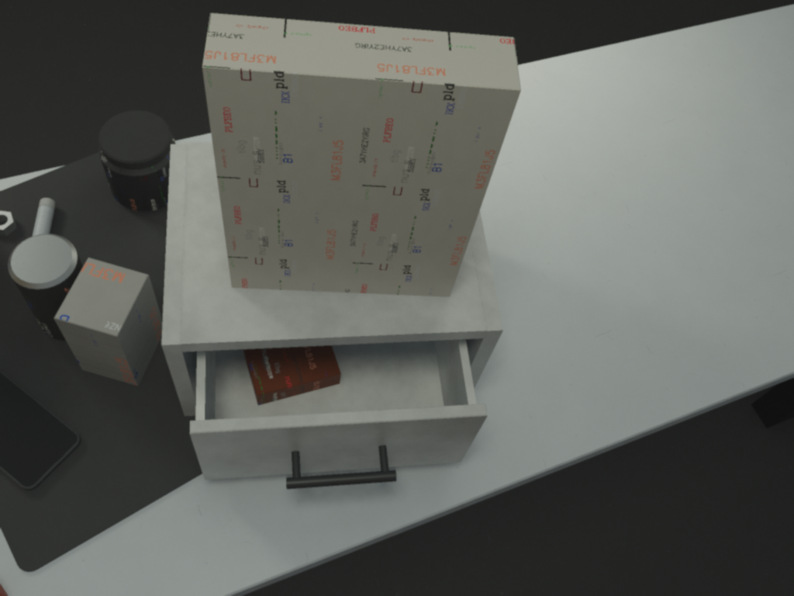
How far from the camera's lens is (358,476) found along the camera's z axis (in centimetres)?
74.1

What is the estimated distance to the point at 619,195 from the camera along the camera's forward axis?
1.08 meters

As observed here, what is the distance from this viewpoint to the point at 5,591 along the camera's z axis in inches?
29.21

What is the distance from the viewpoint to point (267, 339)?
713 mm

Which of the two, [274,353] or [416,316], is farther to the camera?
[274,353]

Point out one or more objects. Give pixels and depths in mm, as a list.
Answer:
- can [45, 276]: 774 mm

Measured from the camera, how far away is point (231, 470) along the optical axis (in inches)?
30.67

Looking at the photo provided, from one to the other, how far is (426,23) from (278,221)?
1.79 meters

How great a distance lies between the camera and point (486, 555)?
1.53 m

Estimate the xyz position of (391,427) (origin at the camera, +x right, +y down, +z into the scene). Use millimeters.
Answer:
(-5, 119, 720)

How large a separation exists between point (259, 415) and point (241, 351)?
7.9 cm

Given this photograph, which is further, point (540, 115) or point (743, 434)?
point (743, 434)

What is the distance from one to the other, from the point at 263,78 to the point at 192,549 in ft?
1.62

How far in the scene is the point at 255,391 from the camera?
0.82m

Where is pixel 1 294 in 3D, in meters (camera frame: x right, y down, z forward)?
(-0.453, -0.004, 0.893)

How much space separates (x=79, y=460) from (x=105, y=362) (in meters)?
0.10

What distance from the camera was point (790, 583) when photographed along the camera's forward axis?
156.9 cm
